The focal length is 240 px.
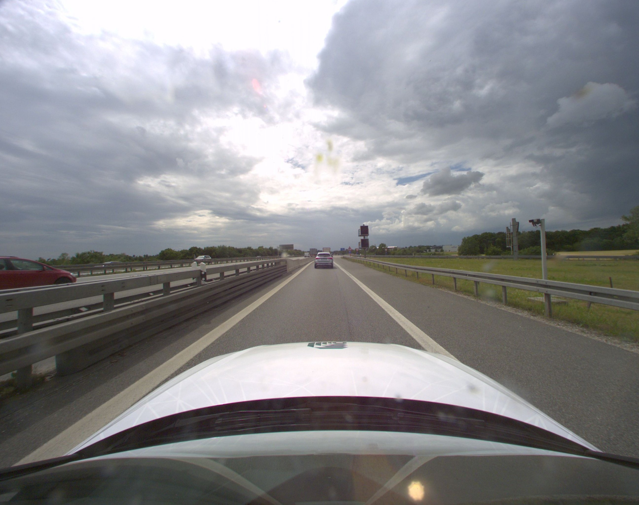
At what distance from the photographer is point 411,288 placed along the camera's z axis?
9.76 metres

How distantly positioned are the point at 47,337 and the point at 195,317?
322 cm

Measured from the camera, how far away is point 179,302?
5235mm

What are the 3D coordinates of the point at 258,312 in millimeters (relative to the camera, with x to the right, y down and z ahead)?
(-1704, 1587, 6262)

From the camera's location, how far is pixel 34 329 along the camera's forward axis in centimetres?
280

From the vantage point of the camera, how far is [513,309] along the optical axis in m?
6.23

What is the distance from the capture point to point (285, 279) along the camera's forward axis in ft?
44.9

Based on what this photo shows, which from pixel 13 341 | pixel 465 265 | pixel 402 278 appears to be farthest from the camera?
pixel 465 265

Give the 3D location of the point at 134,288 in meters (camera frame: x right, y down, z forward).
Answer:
(-3.20, 0.62, 4.05)

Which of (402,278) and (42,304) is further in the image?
(402,278)

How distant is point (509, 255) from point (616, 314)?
47.4 meters

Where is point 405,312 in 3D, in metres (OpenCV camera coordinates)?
(2.06, 1.51, 6.02)

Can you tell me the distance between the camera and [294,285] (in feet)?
36.6

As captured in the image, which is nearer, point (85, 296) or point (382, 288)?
point (85, 296)

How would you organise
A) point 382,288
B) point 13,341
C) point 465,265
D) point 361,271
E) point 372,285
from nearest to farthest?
point 13,341
point 382,288
point 372,285
point 361,271
point 465,265

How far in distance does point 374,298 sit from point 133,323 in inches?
243

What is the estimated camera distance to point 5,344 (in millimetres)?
2255

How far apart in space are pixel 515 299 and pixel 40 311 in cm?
1030

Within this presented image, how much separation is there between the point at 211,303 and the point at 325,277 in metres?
8.83

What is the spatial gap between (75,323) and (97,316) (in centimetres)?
29

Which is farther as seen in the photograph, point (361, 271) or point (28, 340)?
point (361, 271)

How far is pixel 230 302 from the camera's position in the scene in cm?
758

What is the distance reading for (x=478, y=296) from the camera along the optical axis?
25.5 feet
